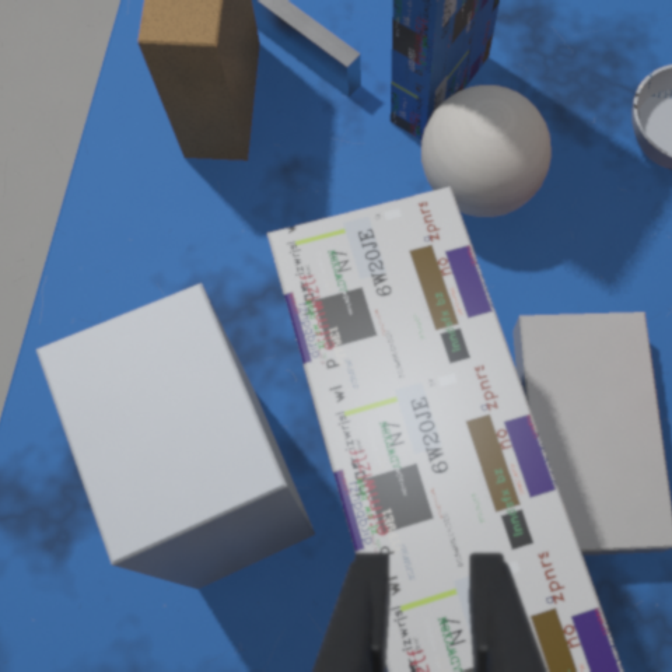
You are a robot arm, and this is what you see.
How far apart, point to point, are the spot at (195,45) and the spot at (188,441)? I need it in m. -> 0.16
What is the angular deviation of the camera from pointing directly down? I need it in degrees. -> 19
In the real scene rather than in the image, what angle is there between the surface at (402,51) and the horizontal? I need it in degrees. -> 90
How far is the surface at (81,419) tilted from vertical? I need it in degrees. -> 90
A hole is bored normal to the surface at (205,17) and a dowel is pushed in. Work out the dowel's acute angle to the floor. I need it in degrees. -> 90
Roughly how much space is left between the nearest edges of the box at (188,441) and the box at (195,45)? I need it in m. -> 0.11
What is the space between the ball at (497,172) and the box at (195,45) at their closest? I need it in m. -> 0.08
